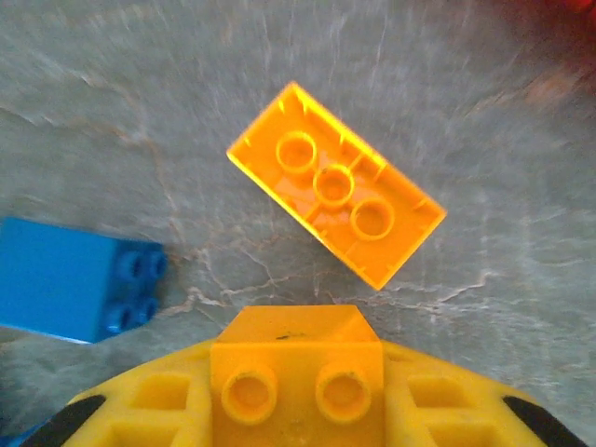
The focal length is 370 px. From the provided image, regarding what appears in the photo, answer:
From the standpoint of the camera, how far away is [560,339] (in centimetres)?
12.5

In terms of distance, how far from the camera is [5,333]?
0.458ft

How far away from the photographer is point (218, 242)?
0.137 metres

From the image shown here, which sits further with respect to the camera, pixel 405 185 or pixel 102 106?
pixel 102 106

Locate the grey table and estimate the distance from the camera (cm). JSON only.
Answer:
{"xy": [112, 112], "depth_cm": 14.5}

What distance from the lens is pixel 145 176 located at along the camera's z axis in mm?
141

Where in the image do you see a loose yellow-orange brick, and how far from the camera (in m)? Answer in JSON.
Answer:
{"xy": [335, 197], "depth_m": 0.116}

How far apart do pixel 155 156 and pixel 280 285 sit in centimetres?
7.0

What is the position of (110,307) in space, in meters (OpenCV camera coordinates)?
(-0.058, 0.026, 0.109)

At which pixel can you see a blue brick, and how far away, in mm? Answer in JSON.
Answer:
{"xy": [74, 278], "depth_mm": 107}

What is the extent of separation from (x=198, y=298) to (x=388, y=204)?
0.077m

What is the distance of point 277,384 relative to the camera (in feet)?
0.219

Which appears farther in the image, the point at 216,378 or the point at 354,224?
the point at 354,224

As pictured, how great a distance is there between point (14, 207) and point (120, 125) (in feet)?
0.177

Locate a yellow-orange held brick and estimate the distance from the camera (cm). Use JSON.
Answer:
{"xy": [299, 386], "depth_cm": 6.7}

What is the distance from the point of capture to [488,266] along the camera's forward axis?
0.129 m

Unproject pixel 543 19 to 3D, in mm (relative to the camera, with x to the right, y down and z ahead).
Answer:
(91, -76, 136)

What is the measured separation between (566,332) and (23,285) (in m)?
0.177

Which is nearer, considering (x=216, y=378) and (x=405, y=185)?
(x=216, y=378)

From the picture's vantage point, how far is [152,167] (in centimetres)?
14.2

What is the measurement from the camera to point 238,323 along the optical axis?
0.086m
